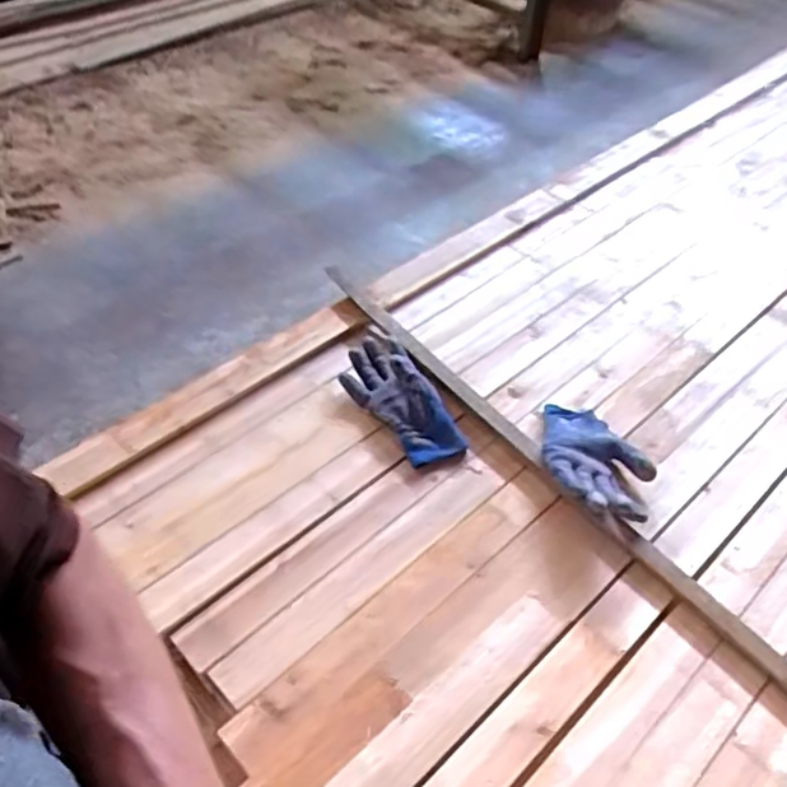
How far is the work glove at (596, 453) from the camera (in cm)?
91.6
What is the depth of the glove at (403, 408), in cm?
98.1
